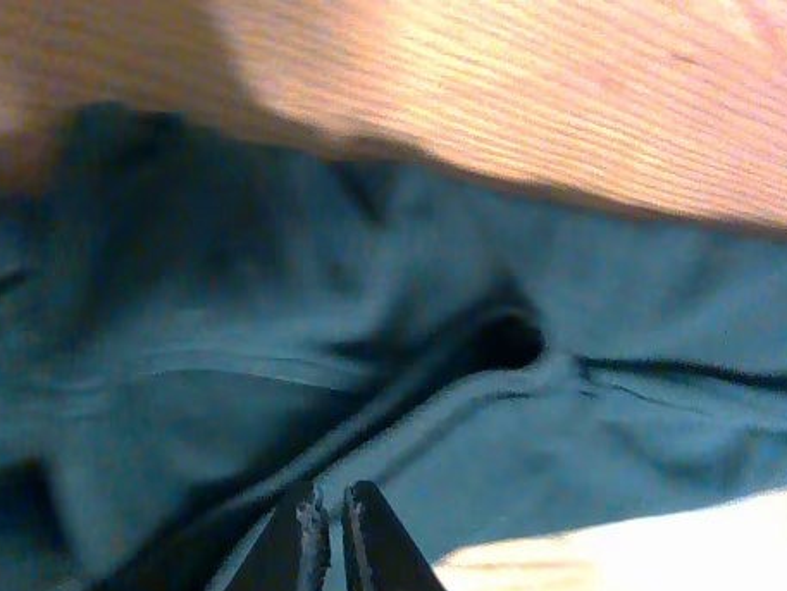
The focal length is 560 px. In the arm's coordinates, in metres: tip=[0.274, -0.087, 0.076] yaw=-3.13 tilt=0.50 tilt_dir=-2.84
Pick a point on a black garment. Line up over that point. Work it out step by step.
Black garment: at (259, 317)
Spot straight below the gripper: (210, 357)
Error right in the image ≈ 0.013 m
Error up in the image ≈ 0.011 m
Image right, in the arm's axes = (cos(yaw), sin(yaw)) = (cos(-3.13), sin(-3.13)) = (-1.000, -0.012)
Image up, in the arm's axes = (-sin(yaw), cos(yaw)) = (0.012, -1.000)
Move = error right * image right + error up * image up = 0.013 * (-1.000, -0.012) + 0.011 * (0.012, -1.000) = (-0.013, -0.011) m
Goal = tip + move = (0.274, -0.087) + (-0.013, -0.011) = (0.261, -0.098) m
Length of the move = sqrt((-0.013)^2 + (-0.011)^2) = 0.017 m
Lined up already (within 0.02 m)? 0.017 < 0.02, so yes
